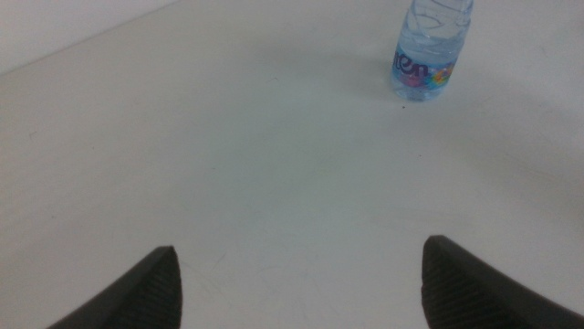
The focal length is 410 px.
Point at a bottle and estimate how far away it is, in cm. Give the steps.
Position in the image: (431, 49)
Opposite edges: (399, 36), (458, 56)
Apparent span = sqrt((458 - 399)^2 + (56 - 36)^2) = 62 px
Real span ≈ 6.1 cm
Distance = focal length * real span / apparent span = 410 * 6.1 / 62 = 40.3 cm
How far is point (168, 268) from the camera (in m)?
0.105
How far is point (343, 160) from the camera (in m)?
0.427
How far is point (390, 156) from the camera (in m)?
0.428
